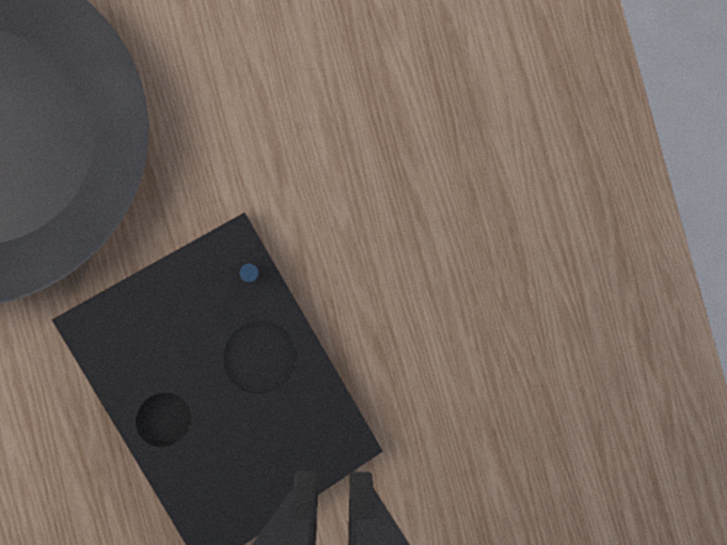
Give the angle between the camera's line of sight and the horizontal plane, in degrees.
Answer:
79 deg.
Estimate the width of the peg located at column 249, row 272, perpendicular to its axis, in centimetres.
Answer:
1.1 cm.
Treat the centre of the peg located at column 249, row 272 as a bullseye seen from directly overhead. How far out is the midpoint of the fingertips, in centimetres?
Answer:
5.1 cm.
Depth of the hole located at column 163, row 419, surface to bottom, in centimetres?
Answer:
1.1 cm.
